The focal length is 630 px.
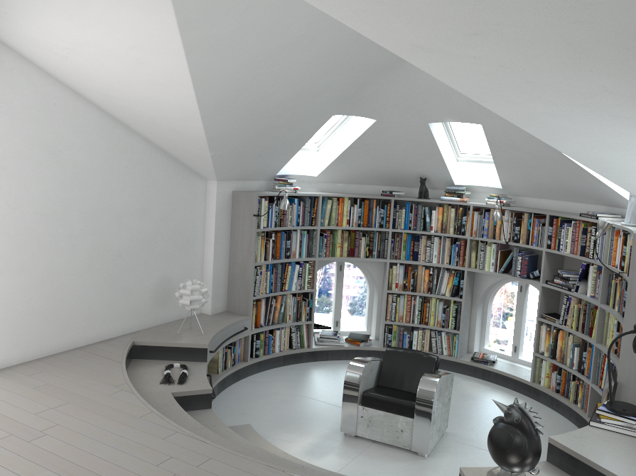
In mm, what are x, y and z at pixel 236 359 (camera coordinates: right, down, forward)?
(-892, 1335, 6969)

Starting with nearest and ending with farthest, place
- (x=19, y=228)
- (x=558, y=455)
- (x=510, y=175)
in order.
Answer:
(x=558, y=455) → (x=19, y=228) → (x=510, y=175)

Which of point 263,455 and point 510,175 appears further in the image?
point 510,175

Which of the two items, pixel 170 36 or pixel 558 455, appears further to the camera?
pixel 558 455

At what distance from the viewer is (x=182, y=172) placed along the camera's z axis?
643cm

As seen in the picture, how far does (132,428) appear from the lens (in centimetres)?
409

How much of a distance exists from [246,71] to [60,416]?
2.72 m

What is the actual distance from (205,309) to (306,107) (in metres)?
2.57

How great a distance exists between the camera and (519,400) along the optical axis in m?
6.92

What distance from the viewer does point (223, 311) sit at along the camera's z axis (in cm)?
710

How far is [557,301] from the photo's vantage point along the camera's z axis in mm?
7002

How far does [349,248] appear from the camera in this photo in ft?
25.5

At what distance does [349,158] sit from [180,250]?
7.29 feet

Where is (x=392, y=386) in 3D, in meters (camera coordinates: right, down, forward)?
(0.70, 1.39, 5.95)

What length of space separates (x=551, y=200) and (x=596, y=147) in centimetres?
347

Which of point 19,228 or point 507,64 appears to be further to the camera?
point 19,228

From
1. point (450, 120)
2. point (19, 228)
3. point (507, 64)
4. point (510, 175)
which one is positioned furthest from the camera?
point (510, 175)

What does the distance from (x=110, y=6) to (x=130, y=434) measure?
2.63 metres

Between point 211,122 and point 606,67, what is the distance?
3168 millimetres

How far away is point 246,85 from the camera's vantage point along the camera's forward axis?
4.83m

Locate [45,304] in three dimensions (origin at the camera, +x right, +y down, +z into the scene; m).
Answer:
(-2.27, 0.55, 5.22)

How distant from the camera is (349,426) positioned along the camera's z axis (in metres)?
5.72

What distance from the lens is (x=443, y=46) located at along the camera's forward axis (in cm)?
316
